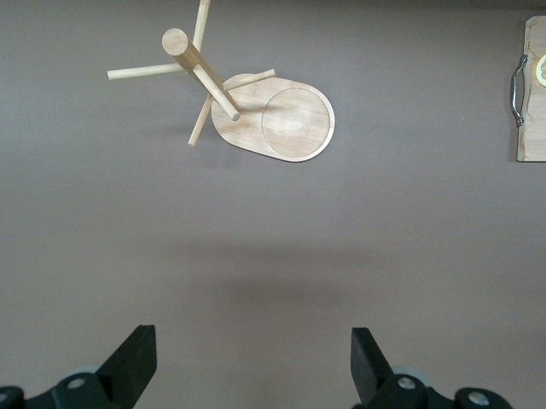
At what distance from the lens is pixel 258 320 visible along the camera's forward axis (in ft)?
2.035

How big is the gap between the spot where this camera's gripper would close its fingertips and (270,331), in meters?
0.488

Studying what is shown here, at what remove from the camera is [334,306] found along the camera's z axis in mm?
612

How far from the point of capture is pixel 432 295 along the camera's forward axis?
1.980 feet

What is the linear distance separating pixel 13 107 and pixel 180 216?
362mm

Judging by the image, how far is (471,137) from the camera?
572 mm

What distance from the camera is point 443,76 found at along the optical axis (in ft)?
1.848

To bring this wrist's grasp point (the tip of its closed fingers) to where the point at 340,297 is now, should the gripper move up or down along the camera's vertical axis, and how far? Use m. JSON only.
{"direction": "down", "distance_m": 0.103}

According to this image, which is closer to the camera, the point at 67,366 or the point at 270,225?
the point at 270,225

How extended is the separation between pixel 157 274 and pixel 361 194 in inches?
15.91

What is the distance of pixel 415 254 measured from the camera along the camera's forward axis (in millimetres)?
597

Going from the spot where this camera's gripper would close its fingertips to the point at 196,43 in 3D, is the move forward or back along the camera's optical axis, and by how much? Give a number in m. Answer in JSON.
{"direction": "forward", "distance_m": 0.181}

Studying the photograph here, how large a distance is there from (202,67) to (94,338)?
0.567 meters

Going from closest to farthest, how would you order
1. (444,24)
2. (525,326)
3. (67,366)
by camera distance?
(444,24) → (525,326) → (67,366)

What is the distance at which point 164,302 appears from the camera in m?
0.624

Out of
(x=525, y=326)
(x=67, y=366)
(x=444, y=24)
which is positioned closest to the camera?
(x=444, y=24)

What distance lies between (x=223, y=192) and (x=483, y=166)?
0.461 metres

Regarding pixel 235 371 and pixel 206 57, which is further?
pixel 235 371

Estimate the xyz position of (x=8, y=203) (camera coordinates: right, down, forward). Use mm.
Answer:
(-501, -9, 614)

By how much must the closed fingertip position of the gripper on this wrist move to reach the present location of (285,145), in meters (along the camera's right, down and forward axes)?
(0.027, -0.172, 0.414)

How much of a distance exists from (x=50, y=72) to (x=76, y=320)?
465 mm

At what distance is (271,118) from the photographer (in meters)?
0.574

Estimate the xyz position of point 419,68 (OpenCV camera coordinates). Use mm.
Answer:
(247, -240, 564)

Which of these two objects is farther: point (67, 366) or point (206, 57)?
point (67, 366)

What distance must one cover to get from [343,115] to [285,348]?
1.454 ft

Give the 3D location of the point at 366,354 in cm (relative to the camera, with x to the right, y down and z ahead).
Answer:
(3.4, 5.5, 12.4)

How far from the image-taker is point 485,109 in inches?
22.30
